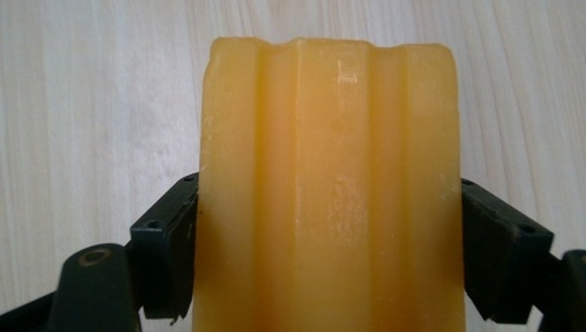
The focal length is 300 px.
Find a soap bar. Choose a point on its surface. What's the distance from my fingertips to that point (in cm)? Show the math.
Where the fingertips would meet: pixel (316, 183), depth ≈ 11.2 cm
Soap bar: pixel (328, 246), depth ≈ 7.3 cm
Forward = object depth − fingertip depth = 7.3 − 11.2 = -3.9 cm
Right of the fingertips ≈ 0.0 cm
Down from the fingertips ≈ 1.3 cm
Straight-line distance = √(forward² + right² + down²) = √((-3.9)² + 0.0² + 1.3²) = 4.1 cm
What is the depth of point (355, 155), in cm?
7.5
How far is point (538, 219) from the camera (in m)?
0.167
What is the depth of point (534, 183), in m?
0.169
